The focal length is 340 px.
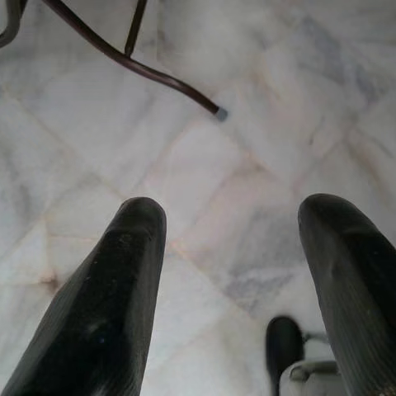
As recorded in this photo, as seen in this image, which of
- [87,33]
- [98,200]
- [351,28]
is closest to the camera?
[87,33]

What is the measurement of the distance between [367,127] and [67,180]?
0.67 metres

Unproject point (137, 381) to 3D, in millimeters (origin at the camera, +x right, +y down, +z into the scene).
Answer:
(-12, 36, 66)

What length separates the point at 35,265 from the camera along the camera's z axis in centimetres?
69.1

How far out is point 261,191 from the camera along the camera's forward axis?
2.247 feet

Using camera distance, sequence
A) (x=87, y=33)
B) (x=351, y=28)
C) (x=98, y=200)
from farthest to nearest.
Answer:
(x=351, y=28), (x=98, y=200), (x=87, y=33)

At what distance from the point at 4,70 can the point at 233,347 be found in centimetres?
83.0

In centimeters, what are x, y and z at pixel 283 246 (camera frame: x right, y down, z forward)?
(16.7, 9.6, 65.4)

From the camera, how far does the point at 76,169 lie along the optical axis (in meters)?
0.74

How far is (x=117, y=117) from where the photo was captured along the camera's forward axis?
2.505 feet

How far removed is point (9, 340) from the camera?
660 millimetres

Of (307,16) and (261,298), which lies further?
(307,16)

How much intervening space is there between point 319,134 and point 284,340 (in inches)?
16.64

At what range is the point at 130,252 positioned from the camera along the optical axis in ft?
0.22

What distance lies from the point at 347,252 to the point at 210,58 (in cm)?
80.4

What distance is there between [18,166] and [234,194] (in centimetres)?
47.8

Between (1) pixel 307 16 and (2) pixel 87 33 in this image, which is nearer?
(2) pixel 87 33

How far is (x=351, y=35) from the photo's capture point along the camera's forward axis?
816mm

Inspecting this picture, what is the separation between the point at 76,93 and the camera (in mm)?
799

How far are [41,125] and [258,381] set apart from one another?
707 mm

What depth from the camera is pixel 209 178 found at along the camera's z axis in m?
0.70

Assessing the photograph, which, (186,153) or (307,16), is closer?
(186,153)

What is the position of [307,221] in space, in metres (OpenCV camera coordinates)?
(0.031, 0.007, 0.096)
